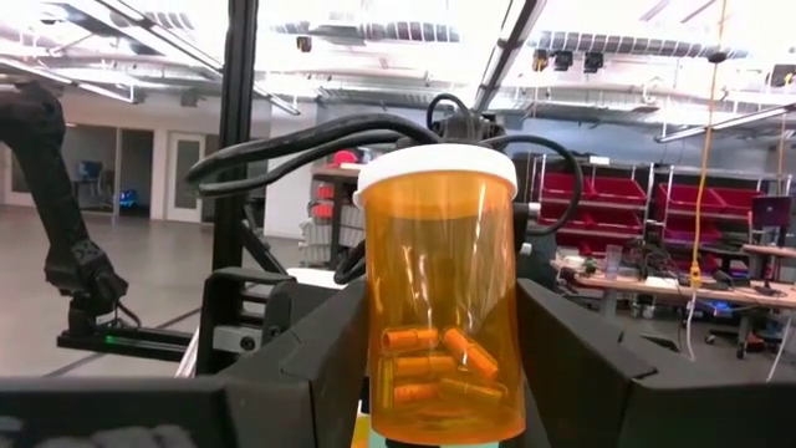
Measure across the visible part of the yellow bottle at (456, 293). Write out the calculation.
Physical span ~ 3.3 cm
Opposite edges: (368, 297), (514, 292)
Span in pixels = sqrt((514 - 368)**2 + (297 - 292)**2) = 146 px
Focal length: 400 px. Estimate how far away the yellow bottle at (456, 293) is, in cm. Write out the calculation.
Distance from the camera = focal length * physical span / span in pixels = 400 * 3.3 / 146 = 9.0 cm
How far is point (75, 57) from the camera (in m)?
4.577
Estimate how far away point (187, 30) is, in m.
3.907
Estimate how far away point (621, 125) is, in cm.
495.3
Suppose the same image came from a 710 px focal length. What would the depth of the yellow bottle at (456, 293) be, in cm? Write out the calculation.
Distance from the camera = focal length * physical span / span in pixels = 710 * 3.3 / 146 = 16.0 cm
